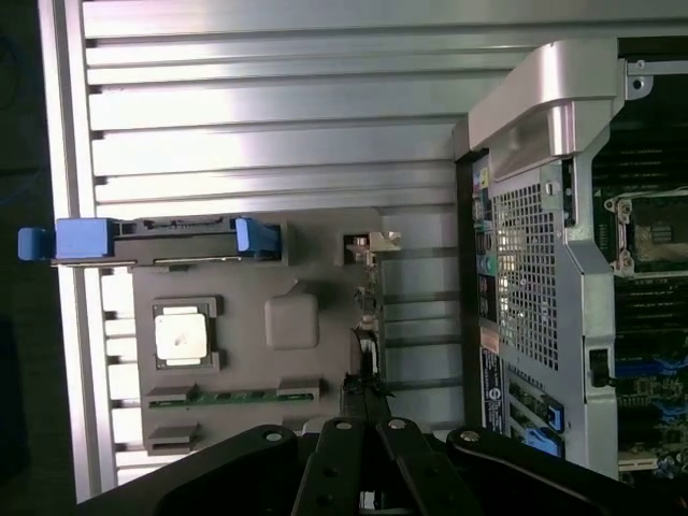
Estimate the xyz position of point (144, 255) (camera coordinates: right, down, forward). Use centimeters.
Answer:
(-10.4, -0.4, 22.1)

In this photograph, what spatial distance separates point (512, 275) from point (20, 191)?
136.4 centimetres

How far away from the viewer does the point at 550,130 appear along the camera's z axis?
0.22 meters

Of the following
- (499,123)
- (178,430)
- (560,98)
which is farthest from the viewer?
(178,430)

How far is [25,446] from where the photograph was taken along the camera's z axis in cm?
121.4

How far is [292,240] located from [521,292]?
7.21 inches

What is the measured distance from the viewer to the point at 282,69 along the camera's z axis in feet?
1.22

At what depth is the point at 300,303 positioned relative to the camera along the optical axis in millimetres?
233

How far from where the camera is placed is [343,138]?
375 mm

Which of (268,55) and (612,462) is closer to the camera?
(612,462)

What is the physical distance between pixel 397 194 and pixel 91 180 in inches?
10.67

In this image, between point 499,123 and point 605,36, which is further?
point 605,36

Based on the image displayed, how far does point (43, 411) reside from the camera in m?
1.21

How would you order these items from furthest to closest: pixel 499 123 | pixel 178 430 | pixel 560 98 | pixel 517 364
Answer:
pixel 178 430 > pixel 517 364 > pixel 499 123 > pixel 560 98

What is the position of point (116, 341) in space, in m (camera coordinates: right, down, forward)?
(-0.202, 0.070, 0.376)

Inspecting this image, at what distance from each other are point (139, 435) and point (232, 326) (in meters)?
0.13

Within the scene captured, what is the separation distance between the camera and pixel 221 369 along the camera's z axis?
372 millimetres

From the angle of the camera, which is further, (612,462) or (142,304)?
(142,304)

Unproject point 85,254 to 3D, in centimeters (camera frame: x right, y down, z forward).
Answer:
(-13.1, -0.4, 21.4)

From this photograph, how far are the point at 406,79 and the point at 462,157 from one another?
0.296 feet

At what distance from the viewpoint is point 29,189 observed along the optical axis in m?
1.17

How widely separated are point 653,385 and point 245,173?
408mm

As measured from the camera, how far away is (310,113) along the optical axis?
1.223 ft
